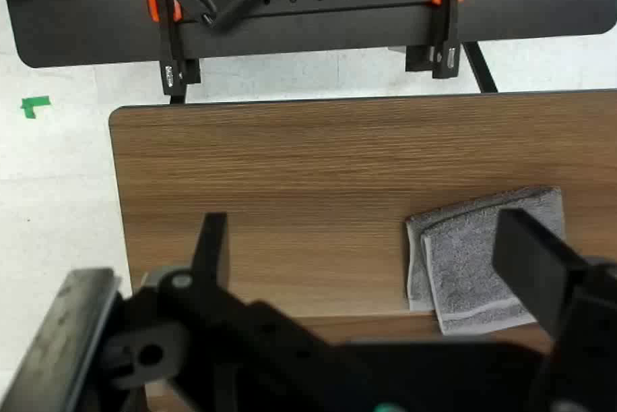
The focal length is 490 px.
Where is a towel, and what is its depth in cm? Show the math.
Position in the image: (466, 255)
Edges: (480, 198), (492, 332)
Size in the image = sqrt((492 - 480)^2 + (332 - 198)^2) = 135 px
Actual size ≈ 17.0 cm
Distance = focal length * actual size / size in the image = 490 * 17.0 / 135 = 61.7 cm
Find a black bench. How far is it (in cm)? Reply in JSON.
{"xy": [314, 32], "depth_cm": 47.5}
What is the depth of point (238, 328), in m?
0.090
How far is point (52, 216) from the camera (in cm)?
128.4
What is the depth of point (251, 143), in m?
0.563
